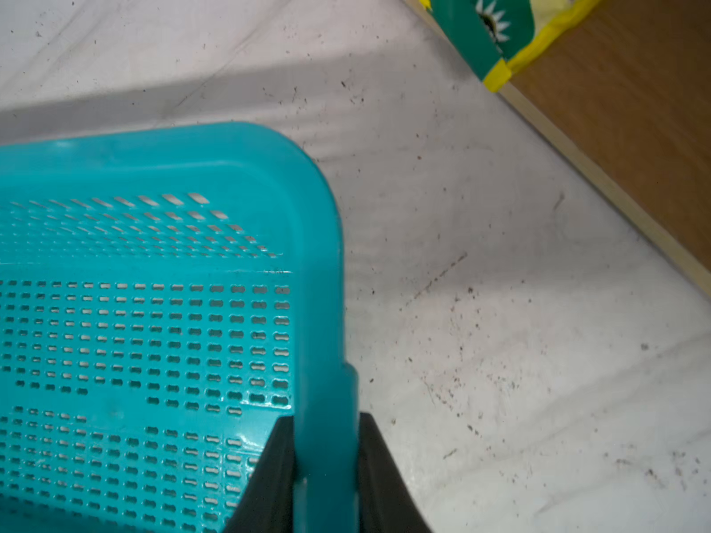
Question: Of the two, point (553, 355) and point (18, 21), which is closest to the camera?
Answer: point (553, 355)

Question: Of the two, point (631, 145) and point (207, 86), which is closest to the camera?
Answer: point (631, 145)

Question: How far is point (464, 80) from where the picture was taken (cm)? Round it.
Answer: 21

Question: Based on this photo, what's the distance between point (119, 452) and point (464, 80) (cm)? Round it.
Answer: 33

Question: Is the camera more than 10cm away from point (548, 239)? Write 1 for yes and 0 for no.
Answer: 1

